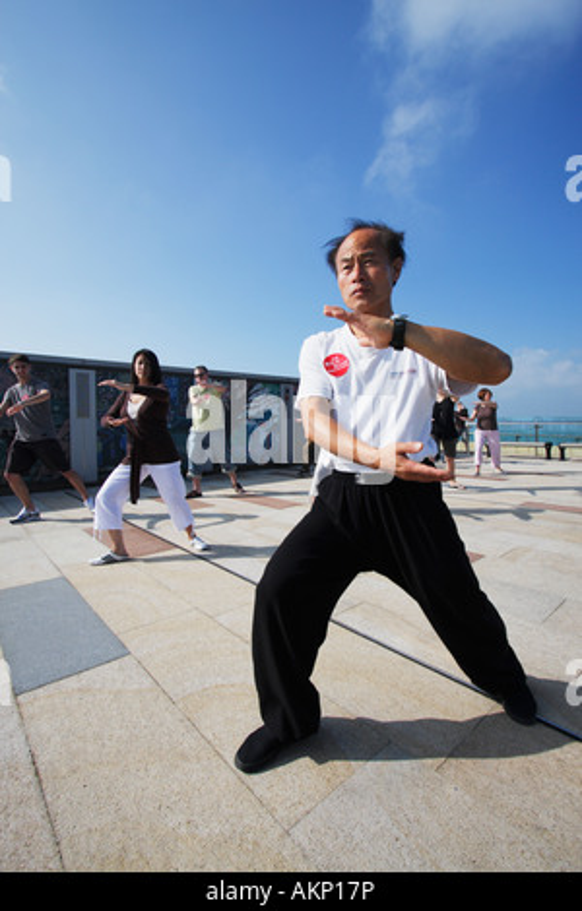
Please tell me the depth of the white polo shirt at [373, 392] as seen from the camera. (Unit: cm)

About 139.3 cm.

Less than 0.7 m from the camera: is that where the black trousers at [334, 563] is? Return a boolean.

False

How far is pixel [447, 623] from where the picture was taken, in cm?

About 137.3 cm.

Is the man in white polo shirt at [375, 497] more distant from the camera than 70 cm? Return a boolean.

True

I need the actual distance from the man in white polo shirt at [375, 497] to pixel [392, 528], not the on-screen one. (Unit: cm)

About 10.0 cm.

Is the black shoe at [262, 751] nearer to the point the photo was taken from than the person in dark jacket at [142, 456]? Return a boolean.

True

